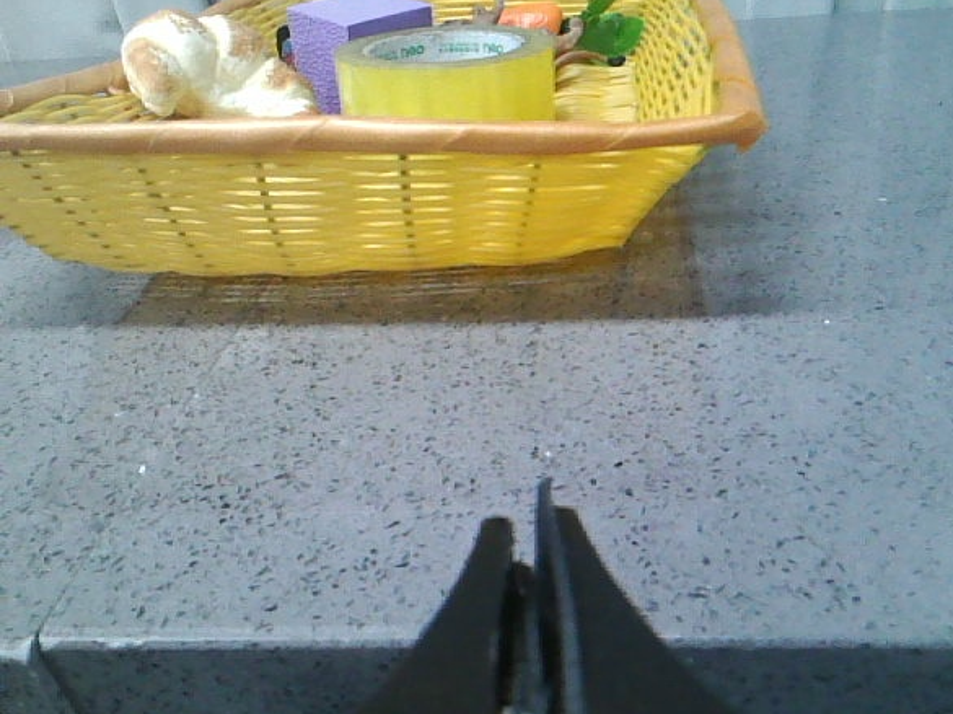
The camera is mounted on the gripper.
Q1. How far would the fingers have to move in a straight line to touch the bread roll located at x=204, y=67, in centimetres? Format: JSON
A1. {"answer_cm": 36.1}

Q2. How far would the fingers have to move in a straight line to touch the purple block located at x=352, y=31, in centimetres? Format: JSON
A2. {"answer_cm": 38.3}

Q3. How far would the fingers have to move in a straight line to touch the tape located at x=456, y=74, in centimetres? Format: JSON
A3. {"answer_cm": 29.3}

